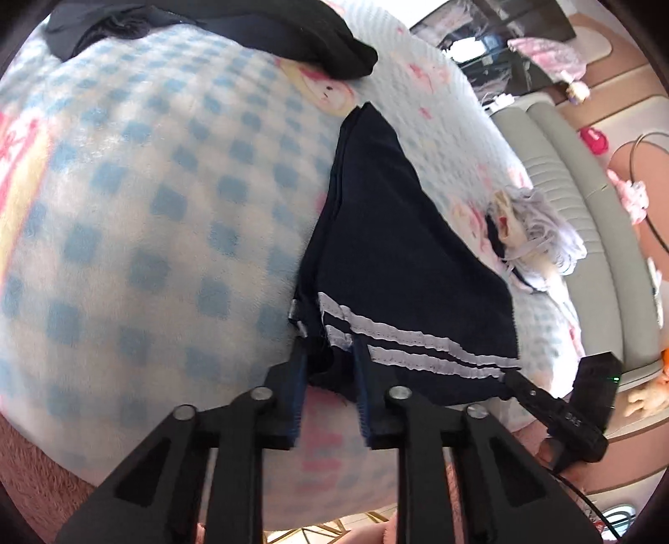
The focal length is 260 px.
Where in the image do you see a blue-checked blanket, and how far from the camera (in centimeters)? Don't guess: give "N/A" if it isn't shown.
column 138, row 201, 7.9 centimeters
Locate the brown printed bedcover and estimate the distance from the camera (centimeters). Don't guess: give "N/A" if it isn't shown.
N/A
